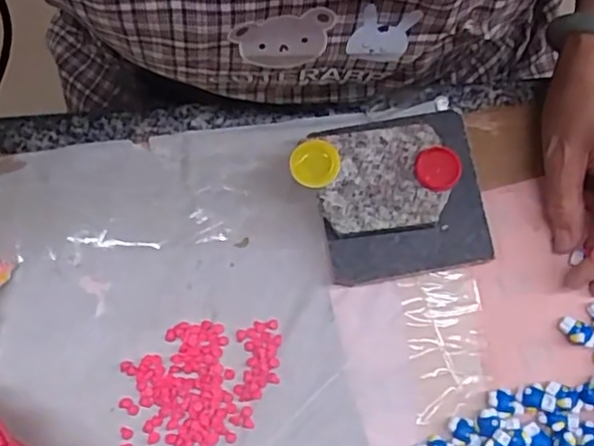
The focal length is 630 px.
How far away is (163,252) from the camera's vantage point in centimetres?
39.9

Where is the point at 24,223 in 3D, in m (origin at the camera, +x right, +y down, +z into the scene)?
(-0.172, 0.000, 0.399)

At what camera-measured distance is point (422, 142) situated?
0.381m

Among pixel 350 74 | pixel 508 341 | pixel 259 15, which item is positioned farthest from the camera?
pixel 508 341

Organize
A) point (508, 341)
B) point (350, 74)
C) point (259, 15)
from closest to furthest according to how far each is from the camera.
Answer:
point (259, 15)
point (350, 74)
point (508, 341)

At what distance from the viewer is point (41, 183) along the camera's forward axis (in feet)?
1.329

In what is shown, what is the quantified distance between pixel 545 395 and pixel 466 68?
248 mm

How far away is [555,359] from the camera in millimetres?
391

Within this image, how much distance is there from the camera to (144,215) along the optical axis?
40.4 cm

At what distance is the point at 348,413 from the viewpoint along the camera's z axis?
0.381 meters

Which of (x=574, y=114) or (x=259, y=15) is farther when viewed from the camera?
(x=574, y=114)

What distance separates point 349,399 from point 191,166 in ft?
0.584

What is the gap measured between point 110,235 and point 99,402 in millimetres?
102

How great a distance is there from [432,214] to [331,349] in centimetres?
10.3

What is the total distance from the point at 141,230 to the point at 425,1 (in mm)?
219

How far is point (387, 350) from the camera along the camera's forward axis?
1.278 feet

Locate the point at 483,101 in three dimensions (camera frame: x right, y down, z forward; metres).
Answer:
(0.128, -0.084, 0.433)

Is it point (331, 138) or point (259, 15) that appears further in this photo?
point (331, 138)

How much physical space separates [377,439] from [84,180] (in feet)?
0.804

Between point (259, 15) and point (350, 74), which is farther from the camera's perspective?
point (350, 74)

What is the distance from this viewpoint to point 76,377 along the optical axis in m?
0.382

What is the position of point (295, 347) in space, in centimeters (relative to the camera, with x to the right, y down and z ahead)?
(-0.1, 7.7, 38.8)

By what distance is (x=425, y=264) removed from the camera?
384 millimetres
